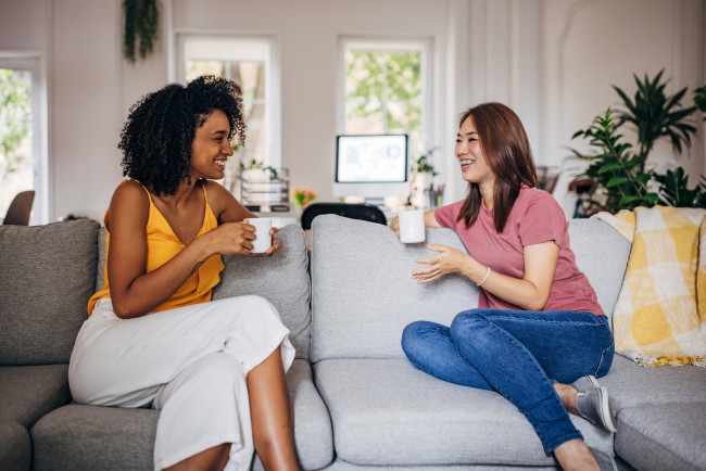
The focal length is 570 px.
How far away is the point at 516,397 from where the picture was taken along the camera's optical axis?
136 centimetres

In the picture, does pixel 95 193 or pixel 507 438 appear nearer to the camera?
pixel 507 438

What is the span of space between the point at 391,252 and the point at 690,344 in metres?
0.97

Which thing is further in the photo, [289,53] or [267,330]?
[289,53]

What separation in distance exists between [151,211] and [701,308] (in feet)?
5.59

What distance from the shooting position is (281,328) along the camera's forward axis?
129 cm

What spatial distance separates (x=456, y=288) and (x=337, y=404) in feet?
2.06

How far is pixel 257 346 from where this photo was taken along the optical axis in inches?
49.8

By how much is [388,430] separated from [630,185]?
7.74 ft

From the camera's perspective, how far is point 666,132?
4.36 meters

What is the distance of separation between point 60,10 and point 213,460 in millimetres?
5033

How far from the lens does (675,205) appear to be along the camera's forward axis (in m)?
2.42

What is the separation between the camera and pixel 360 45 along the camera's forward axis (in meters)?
5.66

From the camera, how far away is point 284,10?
5.41m

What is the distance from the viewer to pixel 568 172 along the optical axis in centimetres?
553

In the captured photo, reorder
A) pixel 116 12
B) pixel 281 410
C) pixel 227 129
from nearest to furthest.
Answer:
1. pixel 281 410
2. pixel 227 129
3. pixel 116 12

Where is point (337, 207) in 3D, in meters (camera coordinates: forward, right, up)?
(2.67, -0.07, 0.13)

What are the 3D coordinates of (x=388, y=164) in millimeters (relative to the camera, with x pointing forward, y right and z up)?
(4070, 253, 509)

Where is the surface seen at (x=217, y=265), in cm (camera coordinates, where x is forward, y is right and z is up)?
(171, -41, -9)

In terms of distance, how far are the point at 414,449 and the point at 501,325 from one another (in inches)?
14.9

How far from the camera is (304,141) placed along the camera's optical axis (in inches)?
217

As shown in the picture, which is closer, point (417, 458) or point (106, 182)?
point (417, 458)

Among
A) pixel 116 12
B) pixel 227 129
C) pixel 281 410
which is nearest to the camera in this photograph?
pixel 281 410
